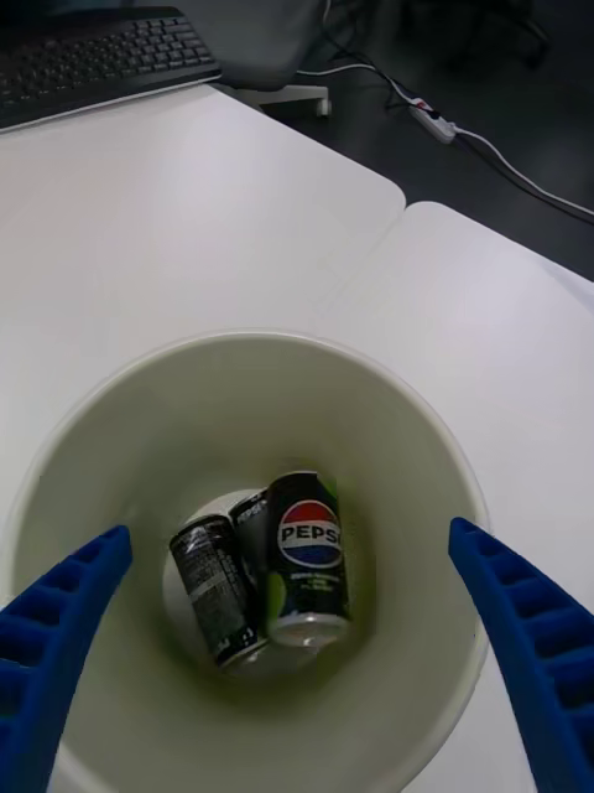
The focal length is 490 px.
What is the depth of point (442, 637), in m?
0.217
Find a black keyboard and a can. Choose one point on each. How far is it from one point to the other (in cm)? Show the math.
Black keyboard: at (83, 58), depth ≈ 65.3 cm
Can: at (306, 579), depth ≈ 28.5 cm
Offset in the image plane ≈ 63.8 cm
Depth offset = 65.3 - 28.5 = 36.8 cm
Total distance = √(offset in the image plane² + depth offset²) = √(63.8² + 36.8²) = 73.7 cm
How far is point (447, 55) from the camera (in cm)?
215.5
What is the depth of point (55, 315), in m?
0.505
